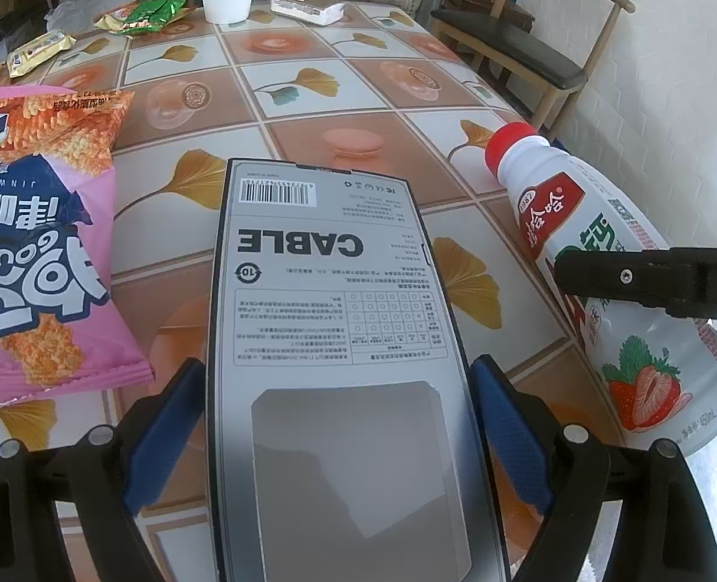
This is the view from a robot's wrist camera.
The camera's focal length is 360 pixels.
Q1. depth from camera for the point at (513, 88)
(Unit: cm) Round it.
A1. About 138cm

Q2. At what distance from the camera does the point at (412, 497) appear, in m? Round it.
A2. About 0.09m

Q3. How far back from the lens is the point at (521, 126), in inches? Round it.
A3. About 7in

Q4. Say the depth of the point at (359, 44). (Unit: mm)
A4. About 308mm

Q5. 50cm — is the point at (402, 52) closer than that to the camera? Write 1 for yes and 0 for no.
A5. 1

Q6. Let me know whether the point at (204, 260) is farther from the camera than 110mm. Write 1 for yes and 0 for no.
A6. 1

